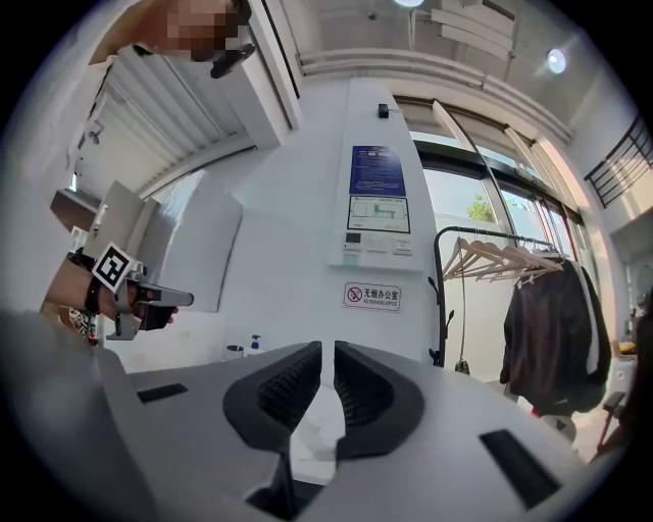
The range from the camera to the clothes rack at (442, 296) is 52.0 cm.
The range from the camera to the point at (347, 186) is 79.6 cm.
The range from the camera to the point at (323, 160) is 93.3 cm.
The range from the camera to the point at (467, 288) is 65.9 cm.
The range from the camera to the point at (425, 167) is 120.3 cm.
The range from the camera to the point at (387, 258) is 64.0 cm.
